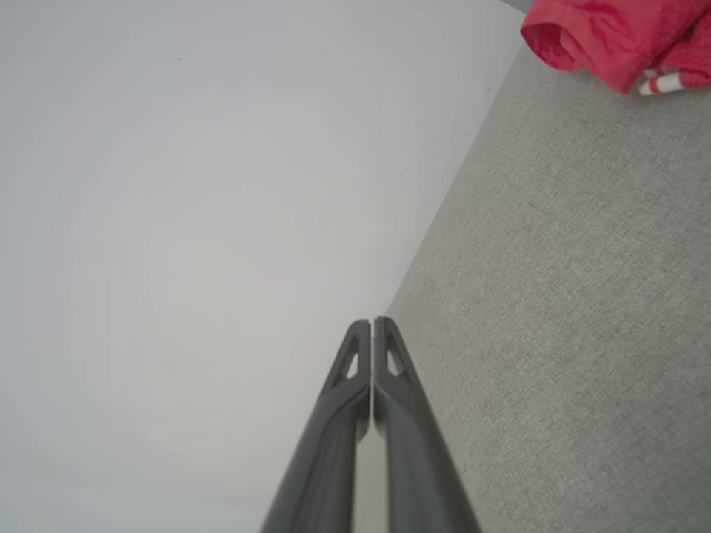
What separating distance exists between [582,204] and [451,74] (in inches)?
15.67

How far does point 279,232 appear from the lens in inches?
24.47

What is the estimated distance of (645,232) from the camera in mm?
160

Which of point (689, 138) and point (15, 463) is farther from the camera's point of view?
point (15, 463)

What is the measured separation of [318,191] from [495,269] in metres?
0.391

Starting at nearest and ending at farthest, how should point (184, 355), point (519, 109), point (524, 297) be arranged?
point (524, 297) → point (519, 109) → point (184, 355)

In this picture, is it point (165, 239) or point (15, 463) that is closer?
point (165, 239)

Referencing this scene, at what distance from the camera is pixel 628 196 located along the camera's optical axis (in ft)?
0.569

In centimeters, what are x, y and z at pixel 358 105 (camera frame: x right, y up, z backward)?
(0.4, 23.7, -53.8)

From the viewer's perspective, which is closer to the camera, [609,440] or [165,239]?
[609,440]

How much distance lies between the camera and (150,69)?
482mm

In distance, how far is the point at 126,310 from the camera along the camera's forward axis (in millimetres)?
645

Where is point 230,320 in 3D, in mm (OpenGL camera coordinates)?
(-219, -95, -651)

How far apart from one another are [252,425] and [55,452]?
451 millimetres

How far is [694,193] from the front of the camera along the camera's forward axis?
14.4cm

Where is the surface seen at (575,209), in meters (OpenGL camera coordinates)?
(0.125, 0.032, -0.204)

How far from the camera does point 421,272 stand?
15.54 inches

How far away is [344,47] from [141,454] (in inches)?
34.53

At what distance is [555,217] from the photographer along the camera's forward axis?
0.217m

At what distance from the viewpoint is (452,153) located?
569 mm

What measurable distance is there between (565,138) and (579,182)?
4.3 centimetres

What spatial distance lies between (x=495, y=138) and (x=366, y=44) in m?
0.280

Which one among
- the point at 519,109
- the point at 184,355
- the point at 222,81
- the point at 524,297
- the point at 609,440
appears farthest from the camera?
the point at 184,355
